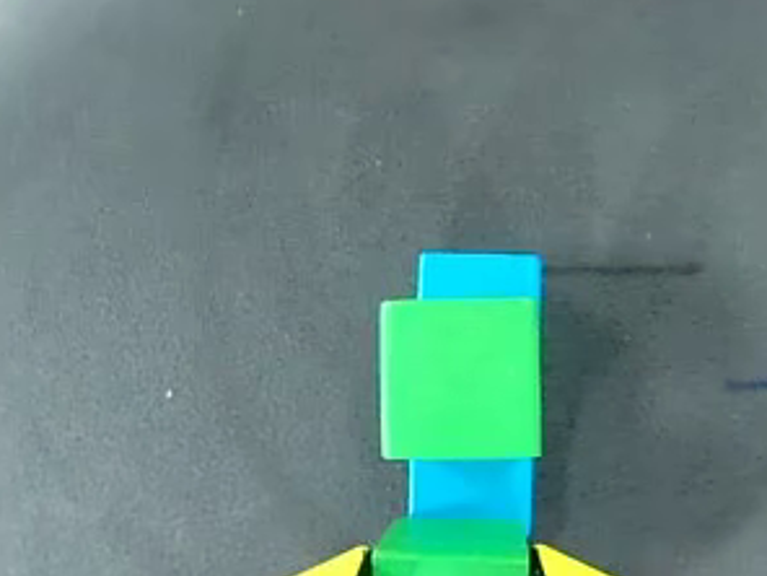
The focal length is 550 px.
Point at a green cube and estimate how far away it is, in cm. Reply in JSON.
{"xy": [457, 359], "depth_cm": 10.1}
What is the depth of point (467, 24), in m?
0.17
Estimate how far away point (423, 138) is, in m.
0.17
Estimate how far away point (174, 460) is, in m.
0.16
